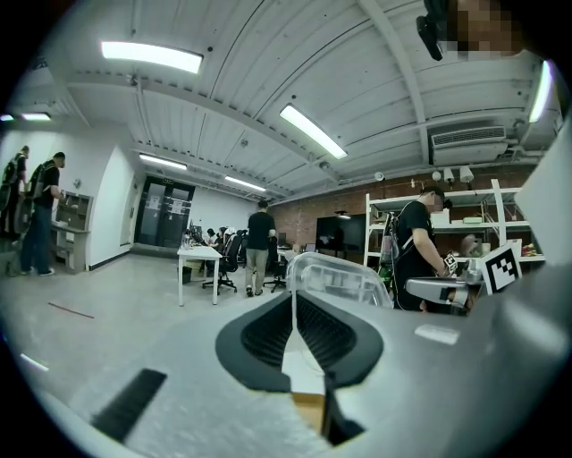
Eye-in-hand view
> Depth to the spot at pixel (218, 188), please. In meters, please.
About 4.23 metres
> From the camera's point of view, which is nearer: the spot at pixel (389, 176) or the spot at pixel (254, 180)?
The spot at pixel (389, 176)
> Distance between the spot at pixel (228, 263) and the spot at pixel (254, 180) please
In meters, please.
About 2.56 metres
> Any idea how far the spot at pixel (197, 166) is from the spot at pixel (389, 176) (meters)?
About 4.41 metres
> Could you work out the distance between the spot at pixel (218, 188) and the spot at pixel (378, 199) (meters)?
About 4.69 metres
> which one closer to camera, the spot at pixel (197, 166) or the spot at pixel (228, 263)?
The spot at pixel (228, 263)
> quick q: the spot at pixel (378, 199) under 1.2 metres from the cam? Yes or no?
No
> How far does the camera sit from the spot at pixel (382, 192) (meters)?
About 2.44 metres
